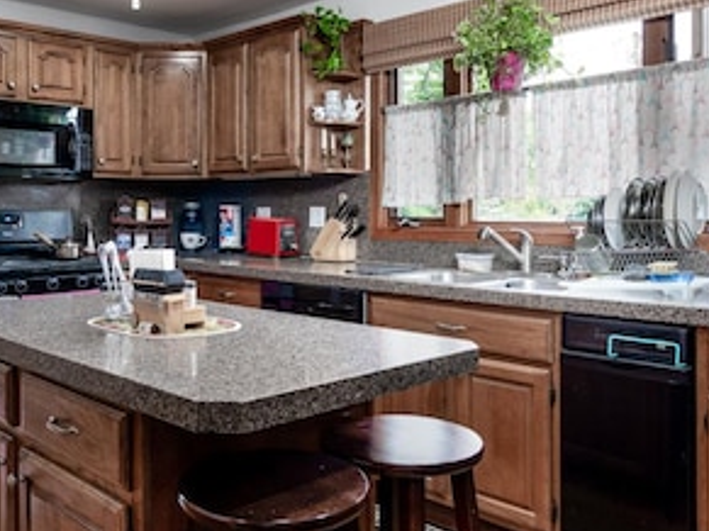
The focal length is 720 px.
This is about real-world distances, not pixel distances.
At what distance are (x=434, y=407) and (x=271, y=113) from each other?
1.87m

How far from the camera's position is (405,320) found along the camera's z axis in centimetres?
287

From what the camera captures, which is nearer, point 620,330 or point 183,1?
point 620,330

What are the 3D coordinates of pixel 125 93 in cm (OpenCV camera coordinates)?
(-140, -105, 417)

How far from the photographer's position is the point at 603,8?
2895 mm

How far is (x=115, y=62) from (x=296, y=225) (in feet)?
4.81

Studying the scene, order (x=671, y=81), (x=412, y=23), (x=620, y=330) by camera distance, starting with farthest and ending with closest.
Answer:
(x=412, y=23) → (x=671, y=81) → (x=620, y=330)

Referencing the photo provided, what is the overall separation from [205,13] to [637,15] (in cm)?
268

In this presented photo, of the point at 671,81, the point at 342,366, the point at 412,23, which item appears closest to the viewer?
the point at 342,366

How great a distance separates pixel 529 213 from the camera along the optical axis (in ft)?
10.8

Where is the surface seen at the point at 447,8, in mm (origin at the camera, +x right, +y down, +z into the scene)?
(439, -1241, 3372)

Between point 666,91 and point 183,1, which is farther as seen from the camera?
point 183,1

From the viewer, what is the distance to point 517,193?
3.24 m

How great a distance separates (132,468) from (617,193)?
7.33ft

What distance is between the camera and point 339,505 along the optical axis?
4.25 ft

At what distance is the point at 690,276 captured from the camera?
2.70m

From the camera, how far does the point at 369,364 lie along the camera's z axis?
4.65 ft

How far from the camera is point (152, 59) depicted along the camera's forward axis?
4210 millimetres

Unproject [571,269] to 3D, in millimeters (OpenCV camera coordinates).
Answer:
(874, -1, 3041)

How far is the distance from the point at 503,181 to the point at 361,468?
2.05m

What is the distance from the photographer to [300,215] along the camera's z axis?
4266mm

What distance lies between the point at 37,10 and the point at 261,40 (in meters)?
1.45

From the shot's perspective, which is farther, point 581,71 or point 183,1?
point 183,1
